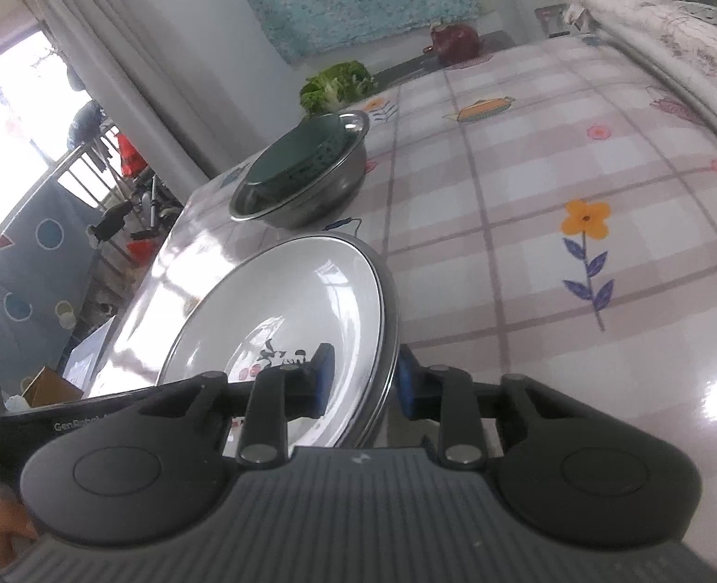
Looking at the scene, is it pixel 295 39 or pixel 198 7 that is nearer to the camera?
pixel 198 7

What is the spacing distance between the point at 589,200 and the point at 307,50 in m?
2.154

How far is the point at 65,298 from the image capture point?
170.8cm

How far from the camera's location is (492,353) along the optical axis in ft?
0.526

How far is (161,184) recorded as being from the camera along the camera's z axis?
173.4 cm

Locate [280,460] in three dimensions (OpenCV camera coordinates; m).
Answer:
(-0.014, 0.031, 0.057)

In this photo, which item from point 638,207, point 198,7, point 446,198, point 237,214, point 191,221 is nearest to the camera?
point 638,207

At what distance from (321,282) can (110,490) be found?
163 mm

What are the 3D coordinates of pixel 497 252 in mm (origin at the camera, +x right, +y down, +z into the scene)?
(82, -22, 194)

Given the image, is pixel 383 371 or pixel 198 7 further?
pixel 198 7

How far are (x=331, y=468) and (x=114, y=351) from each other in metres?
0.504

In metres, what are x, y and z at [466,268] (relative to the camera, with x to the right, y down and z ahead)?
(0.064, -0.014, 0.200)

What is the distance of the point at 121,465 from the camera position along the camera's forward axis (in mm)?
45

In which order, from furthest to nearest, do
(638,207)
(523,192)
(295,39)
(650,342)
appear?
(295,39) > (523,192) > (638,207) > (650,342)

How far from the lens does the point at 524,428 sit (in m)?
0.064

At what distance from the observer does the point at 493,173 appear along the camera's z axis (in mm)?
237

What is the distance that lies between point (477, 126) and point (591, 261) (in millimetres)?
191

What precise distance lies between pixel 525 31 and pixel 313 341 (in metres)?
2.111

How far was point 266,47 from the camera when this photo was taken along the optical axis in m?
1.702

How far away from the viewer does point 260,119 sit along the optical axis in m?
1.693

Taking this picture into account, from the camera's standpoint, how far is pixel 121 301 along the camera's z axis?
2034 millimetres

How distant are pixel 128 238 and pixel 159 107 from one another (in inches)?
43.19

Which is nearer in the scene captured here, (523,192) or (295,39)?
(523,192)
